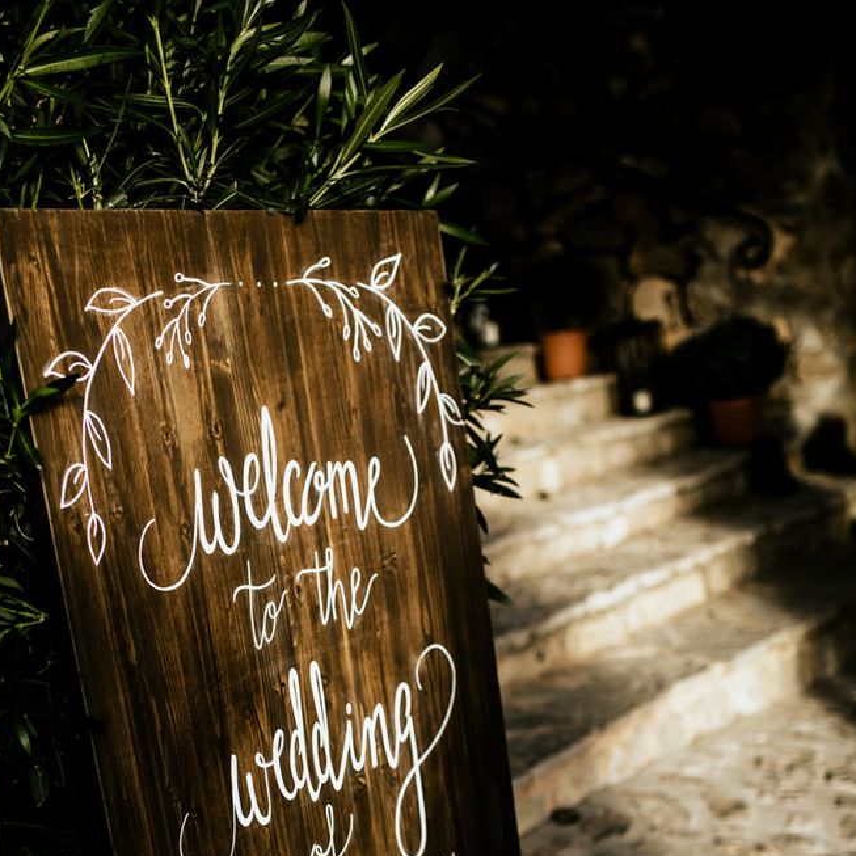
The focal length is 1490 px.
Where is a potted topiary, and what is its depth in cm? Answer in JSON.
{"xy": [733, 374], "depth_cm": 452.4}
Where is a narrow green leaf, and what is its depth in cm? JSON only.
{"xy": [79, 60], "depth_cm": 178.1}
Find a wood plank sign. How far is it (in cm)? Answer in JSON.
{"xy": [268, 557], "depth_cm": 190.1}
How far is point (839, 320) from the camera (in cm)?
457.6
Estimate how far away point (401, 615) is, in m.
2.032
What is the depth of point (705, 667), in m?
3.223
